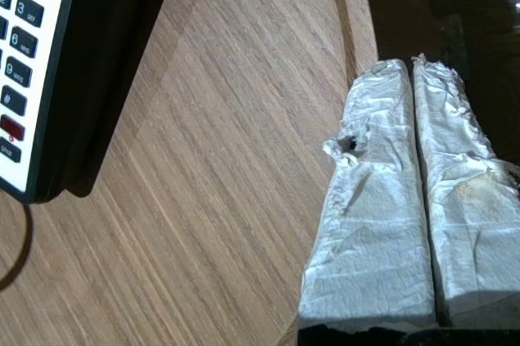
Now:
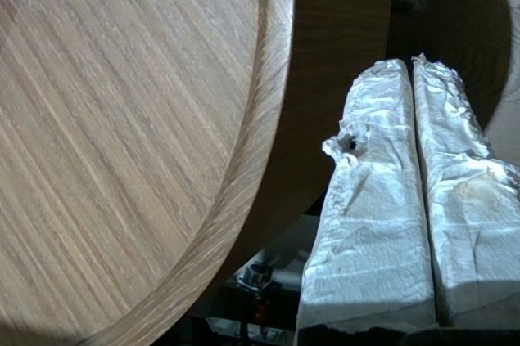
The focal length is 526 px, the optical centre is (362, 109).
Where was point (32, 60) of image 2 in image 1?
[150, 171]
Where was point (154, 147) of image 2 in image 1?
[253, 250]
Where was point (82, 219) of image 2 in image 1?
[186, 309]
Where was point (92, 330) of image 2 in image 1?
out of view
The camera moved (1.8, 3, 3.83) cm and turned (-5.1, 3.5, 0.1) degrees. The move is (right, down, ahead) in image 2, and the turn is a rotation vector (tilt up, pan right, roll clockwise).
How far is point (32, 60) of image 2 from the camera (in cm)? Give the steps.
In image 1: (150, 171)
Lens distortion: small
Without the rotation = (150, 171) rotated by (5.1, -3.5, -0.1) degrees = (113, 125)
Parallax in x = 113 - 32 = 81 px
Pixels from centre = 113 - 362 = -249 px
Depth = (focal length * move right - pixels from centre * move ahead) / parallax = (526 * 1.8 - (-249) * 3.83) / 81 = (946.8 - (-953.67)) / 81 = 1900.47 / 81 = 23.5 cm
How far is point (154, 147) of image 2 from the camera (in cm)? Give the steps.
In image 1: (253, 250)
Lens distortion: small
Without the rotation = (253, 250) rotated by (5.1, -3.5, -0.1) degrees = (222, 203)
Parallax in x = 222 - 154 = 68 px
Pixels from centre = 222 - 362 = -140 px
Depth = (focal length * move right - pixels from centre * move ahead) / parallax = (526 * 1.8 - (-140) * 3.83) / 68 = (946.8 - (-536.2)) / 68 = 1483 / 68 = 21.8 cm
